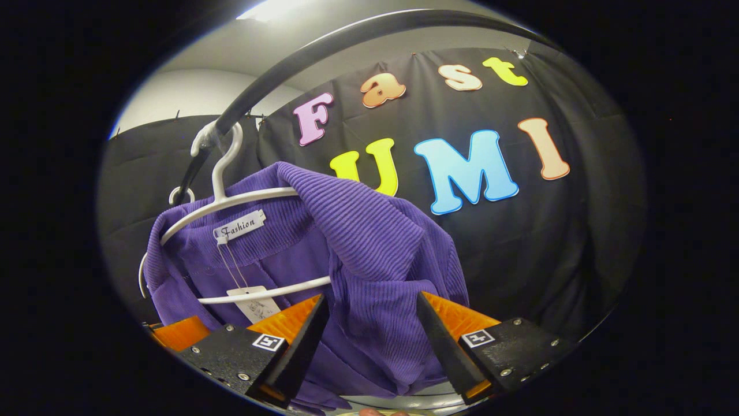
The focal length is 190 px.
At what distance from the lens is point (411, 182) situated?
2.266ft

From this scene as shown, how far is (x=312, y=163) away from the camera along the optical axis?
35.40 inches

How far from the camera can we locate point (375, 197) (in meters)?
0.150

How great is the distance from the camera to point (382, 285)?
0.126 m

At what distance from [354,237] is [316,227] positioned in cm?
3.9

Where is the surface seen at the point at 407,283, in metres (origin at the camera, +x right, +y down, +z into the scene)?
(0.029, 0.063, 0.134)

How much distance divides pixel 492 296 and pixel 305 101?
1473 millimetres

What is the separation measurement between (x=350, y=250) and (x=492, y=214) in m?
0.620

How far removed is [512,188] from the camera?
51.5cm

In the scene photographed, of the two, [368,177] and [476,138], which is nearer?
[476,138]

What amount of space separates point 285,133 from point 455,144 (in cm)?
95.3

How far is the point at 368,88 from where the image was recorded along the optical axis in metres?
0.728

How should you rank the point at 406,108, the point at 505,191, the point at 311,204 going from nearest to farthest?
the point at 311,204 < the point at 505,191 < the point at 406,108

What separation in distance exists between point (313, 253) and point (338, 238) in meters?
0.040

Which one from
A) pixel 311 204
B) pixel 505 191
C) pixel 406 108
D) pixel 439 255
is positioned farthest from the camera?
pixel 406 108

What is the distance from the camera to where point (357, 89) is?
755 mm

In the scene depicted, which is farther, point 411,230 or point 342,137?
point 342,137

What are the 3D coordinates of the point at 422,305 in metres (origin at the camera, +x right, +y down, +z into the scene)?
(0.039, 0.079, 0.118)

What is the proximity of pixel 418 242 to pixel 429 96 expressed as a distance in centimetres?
78.8

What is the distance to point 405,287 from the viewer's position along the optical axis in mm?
130

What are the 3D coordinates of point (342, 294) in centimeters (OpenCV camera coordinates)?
(-2.4, 7.8, 13.8)

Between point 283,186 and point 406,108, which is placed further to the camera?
point 406,108

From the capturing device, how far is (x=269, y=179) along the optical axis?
0.131 m
